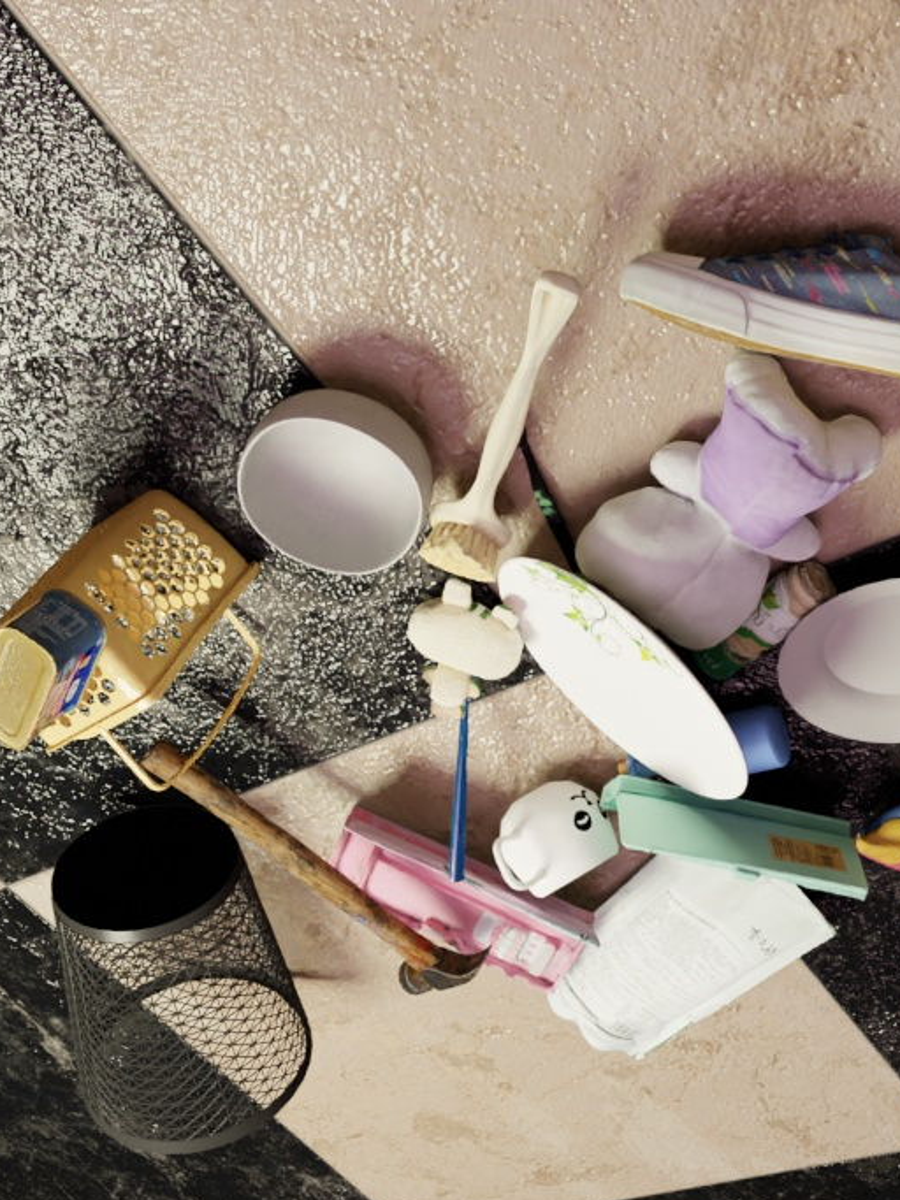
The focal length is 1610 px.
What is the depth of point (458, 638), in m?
1.18
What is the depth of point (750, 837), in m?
1.19
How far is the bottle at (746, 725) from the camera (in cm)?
122.7
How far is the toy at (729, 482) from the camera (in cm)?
106.0
